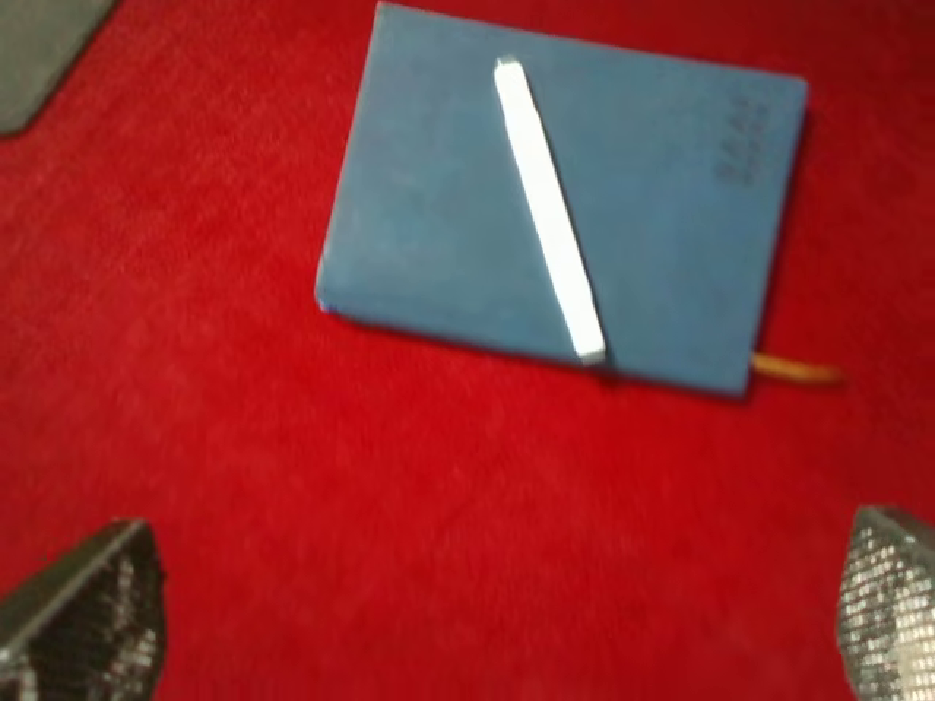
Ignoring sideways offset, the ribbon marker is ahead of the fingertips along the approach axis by 29.1 cm.
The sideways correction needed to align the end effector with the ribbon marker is 15.6 cm right.
